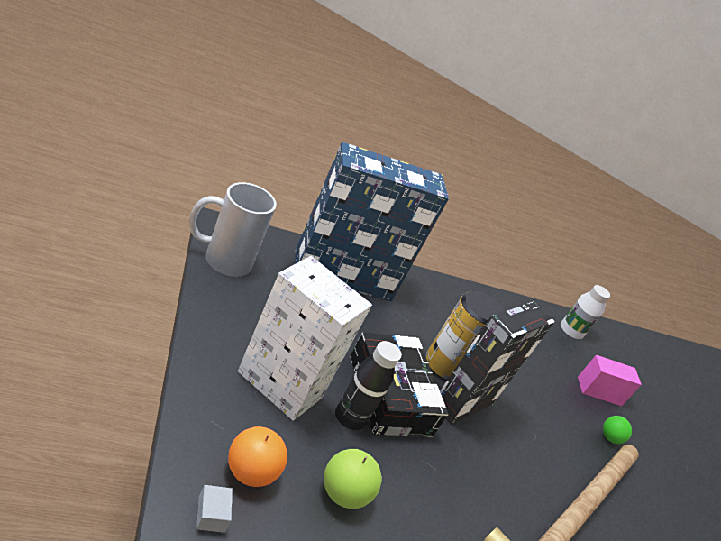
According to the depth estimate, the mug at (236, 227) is 964 millimeters from the camera.
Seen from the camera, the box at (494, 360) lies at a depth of 887 millimeters.
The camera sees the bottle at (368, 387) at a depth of 841 millimeters.
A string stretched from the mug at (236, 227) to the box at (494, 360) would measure 376 millimeters.
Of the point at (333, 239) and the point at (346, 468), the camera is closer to the point at (346, 468).
